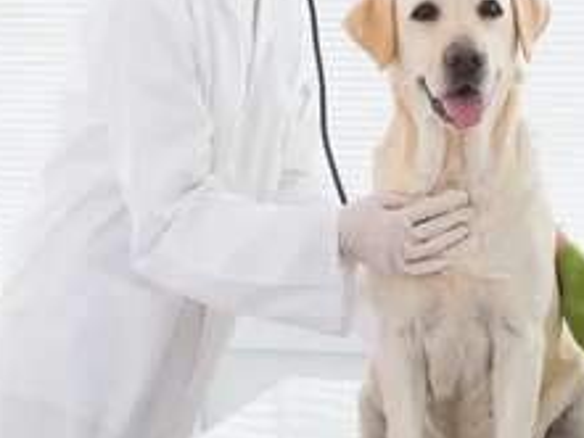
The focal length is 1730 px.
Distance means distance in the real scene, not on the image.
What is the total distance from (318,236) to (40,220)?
0.45 metres

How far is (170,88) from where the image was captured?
5.95 feet

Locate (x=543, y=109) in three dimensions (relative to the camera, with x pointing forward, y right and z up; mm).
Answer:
(3697, 541, 236)

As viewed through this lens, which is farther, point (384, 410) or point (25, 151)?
point (25, 151)

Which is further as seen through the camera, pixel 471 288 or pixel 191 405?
pixel 191 405

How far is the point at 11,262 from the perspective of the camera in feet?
6.85

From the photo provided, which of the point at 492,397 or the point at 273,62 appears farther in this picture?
the point at 273,62

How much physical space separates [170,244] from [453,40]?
0.41m

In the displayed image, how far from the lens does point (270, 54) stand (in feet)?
6.74

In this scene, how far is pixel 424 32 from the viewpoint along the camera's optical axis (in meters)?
1.59

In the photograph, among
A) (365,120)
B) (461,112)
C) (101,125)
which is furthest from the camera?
(365,120)

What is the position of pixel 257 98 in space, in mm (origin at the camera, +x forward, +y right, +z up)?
(2037, -41, 142)

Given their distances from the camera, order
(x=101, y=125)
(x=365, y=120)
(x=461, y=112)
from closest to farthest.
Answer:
1. (x=461, y=112)
2. (x=101, y=125)
3. (x=365, y=120)

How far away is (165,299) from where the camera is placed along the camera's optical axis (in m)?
2.00

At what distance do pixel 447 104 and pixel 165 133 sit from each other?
1.19ft

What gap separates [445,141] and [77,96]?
1.80ft

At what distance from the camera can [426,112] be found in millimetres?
1609

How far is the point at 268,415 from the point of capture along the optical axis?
2.24 metres

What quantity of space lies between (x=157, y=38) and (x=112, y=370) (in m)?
0.42

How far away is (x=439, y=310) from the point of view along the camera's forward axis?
5.30 feet

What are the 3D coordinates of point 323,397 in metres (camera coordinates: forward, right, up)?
(2.34, 0.04, -0.24)

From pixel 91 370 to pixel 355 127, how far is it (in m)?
1.81

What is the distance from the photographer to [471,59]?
5.12ft
